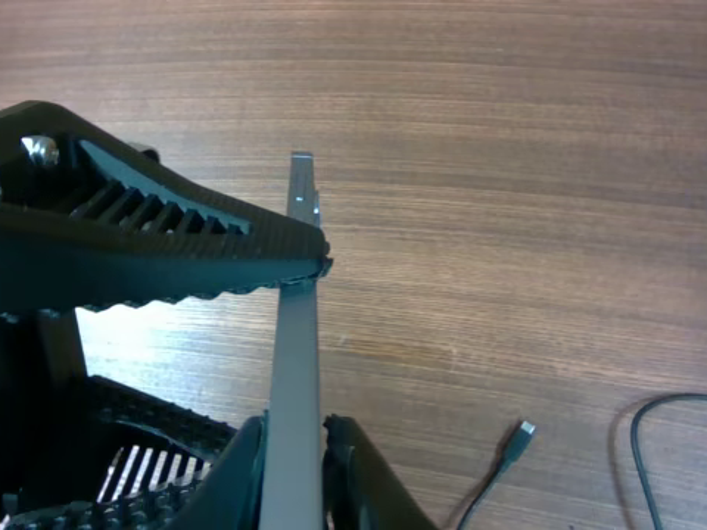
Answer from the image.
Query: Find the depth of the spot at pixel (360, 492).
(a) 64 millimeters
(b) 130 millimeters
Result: a
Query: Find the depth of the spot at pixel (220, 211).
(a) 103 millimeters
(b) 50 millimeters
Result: a
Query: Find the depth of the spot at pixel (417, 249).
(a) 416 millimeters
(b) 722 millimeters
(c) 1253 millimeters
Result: a
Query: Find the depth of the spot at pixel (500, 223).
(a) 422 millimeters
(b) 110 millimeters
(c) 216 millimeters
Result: a
